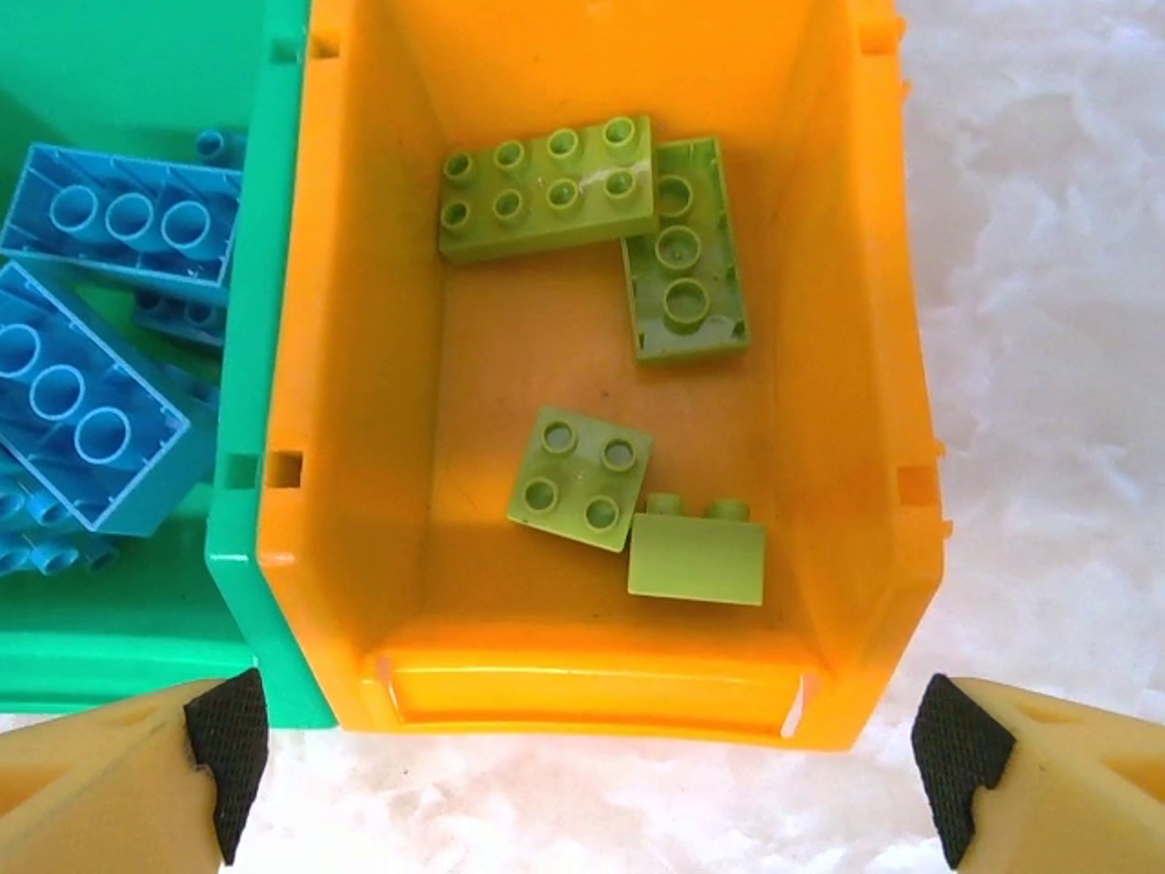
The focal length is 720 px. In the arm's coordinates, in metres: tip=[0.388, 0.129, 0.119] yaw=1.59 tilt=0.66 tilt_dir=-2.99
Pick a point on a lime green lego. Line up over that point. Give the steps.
Lime green lego: at (565, 190)
Spot straight below the gripper: (613, 666)
Offset right in the picture ~ -0.014 m
Offset up in the picture ~ 0.124 m
Picture right, in the arm's axes = (cos(yaw), sin(yaw)) = (cos(1.59), sin(1.59)) = (-0.019, 1.000)
Picture up, in the arm's axes = (-sin(yaw), cos(yaw)) = (-1.000, -0.019)
Move = offset right * picture right + offset up * picture up = -0.014 * (-0.019, 1.000) + 0.124 * (-1.000, -0.019) = (-0.124, -0.016) m
New position = tip + move = (0.388, 0.129) + (-0.124, -0.016) = (0.264, 0.113) m
Distance to move = sqrt((-0.124)**2 + (-0.016)**2) = 0.125 m
Lined up already (within 0.02 m)? 0.125 >= 0.02, so no
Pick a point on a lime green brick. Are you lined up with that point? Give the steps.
Lime green brick: at (685, 292)
Spot straight below the gripper: (613, 666)
Offset right in the picture ~ 0.020 m
Offset up in the picture ~ 0.098 m
Picture right, in the arm's axes = (cos(yaw), sin(yaw)) = (cos(1.59), sin(1.59)) = (-0.019, 1.000)
Picture up, in the arm's axes = (-sin(yaw), cos(yaw)) = (-1.000, -0.019)
Move = offset right * picture right + offset up * picture up = 0.020 * (-0.019, 1.000) + 0.098 * (-1.000, -0.019) = (-0.098, 0.018) m
New position = tip + move = (0.388, 0.129) + (-0.098, 0.018) = (0.290, 0.147) m
Distance to move = sqrt((-0.098)**2 + 0.018**2) = 0.100 m
Lined up (within 0.02 m)? 0.100 >= 0.02, so no
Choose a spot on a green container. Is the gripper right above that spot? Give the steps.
Green container: at (128, 77)
Spot straight below the gripper: (613, 666)
Offset right in the picture ~ -0.127 m
Offset up in the picture ~ 0.149 m
Picture right, in the arm's axes = (cos(yaw), sin(yaw)) = (cos(1.59), sin(1.59)) = (-0.019, 1.000)
Picture up, in the arm's axes = (-sin(yaw), cos(yaw)) = (-1.000, -0.019)
Move = offset right * picture right + offset up * picture up = -0.127 * (-0.019, 1.000) + 0.149 * (-1.000, -0.019) = (-0.147, -0.130) m
New position = tip + move = (0.388, 0.129) + (-0.147, -0.130) = (0.241, -0.001) m
Distance to move = sqrt((-0.147)**2 + (-0.130)**2) = 0.196 m
Lined up (within 0.02 m)? 0.196 >= 0.02, so no
